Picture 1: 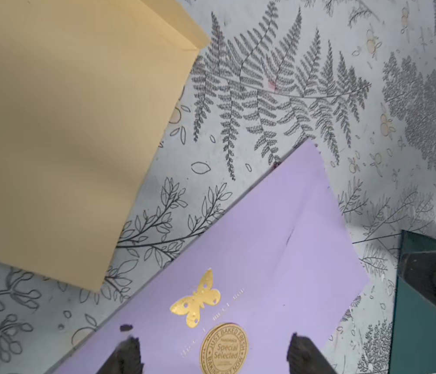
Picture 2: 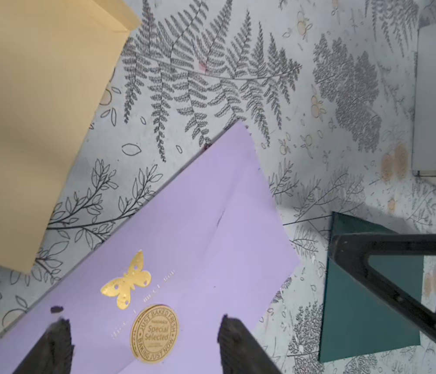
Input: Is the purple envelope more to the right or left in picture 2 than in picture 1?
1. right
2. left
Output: 2
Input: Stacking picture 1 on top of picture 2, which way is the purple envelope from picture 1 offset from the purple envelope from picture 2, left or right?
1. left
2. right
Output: 2
